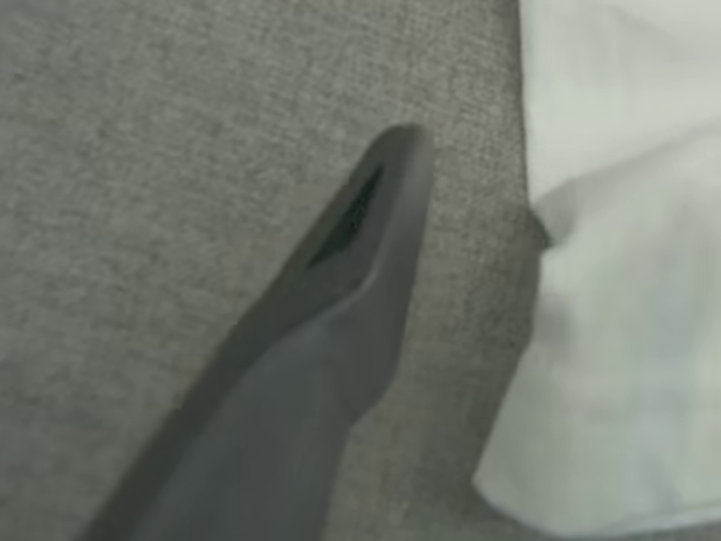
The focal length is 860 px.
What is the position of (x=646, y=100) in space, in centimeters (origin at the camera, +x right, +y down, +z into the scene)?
(4.4, -2.6, 12.7)

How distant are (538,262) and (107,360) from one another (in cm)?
5.7

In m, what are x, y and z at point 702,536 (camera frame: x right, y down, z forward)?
(0.050, 0.040, 0.127)

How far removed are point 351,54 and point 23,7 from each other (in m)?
0.041

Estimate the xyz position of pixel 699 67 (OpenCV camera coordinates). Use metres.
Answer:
(0.054, -0.032, 0.128)

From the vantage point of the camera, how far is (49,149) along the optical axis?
0.370 ft

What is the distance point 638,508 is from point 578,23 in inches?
2.76

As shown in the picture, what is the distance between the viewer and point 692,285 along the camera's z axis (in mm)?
120

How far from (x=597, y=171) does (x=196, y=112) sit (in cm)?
5.7

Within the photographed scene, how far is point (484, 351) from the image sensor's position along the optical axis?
12.2 cm

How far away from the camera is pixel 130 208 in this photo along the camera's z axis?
114 mm

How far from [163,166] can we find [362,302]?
0.140ft

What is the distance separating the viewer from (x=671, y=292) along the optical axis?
11.9 centimetres

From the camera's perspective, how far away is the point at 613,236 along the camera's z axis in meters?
0.119

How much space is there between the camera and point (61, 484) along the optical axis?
11.1 cm

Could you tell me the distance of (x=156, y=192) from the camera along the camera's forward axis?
0.377 ft

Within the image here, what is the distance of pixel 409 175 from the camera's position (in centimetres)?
9.6
